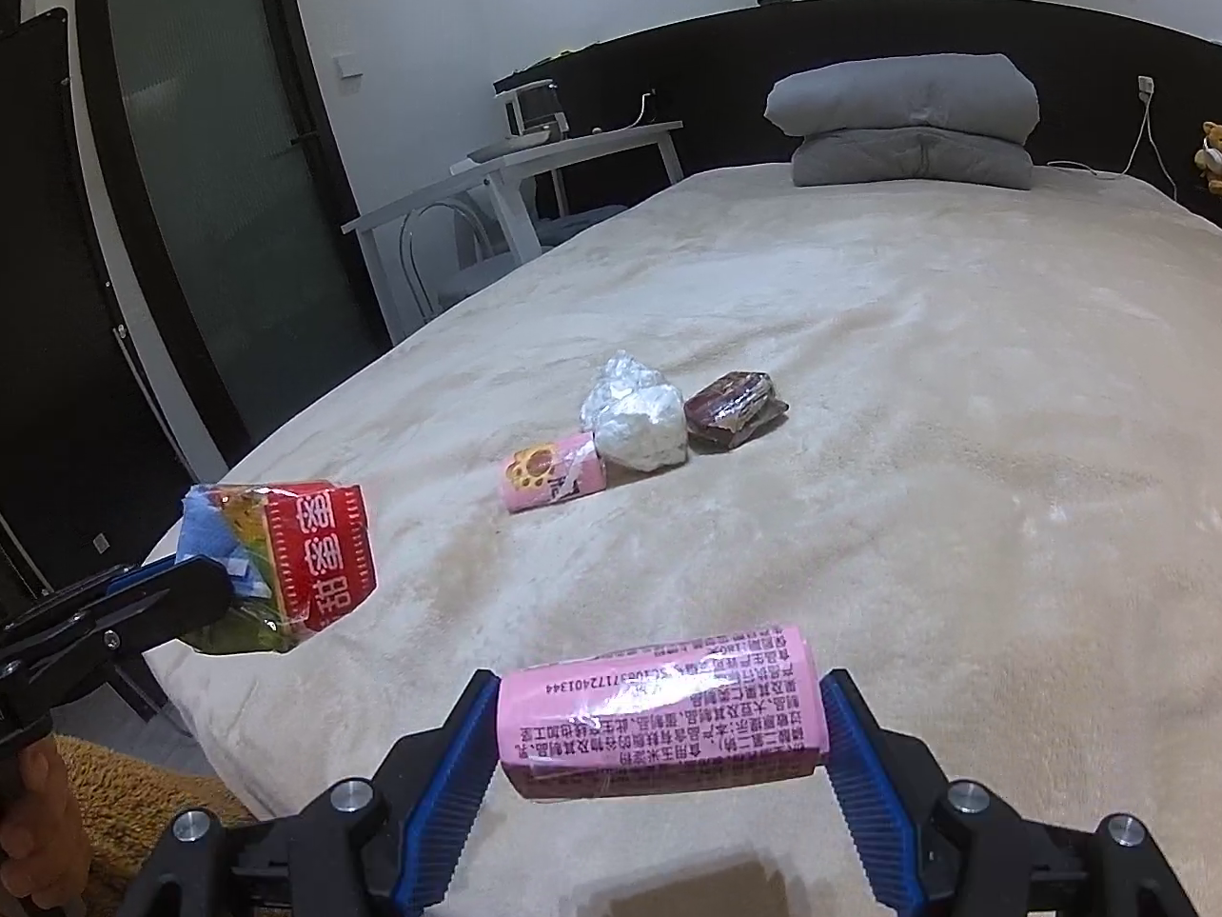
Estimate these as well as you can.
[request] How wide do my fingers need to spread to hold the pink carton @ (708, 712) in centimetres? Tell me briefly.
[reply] roughly 2.9 centimetres
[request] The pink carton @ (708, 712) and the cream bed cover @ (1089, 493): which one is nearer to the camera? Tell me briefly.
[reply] Closer: the pink carton
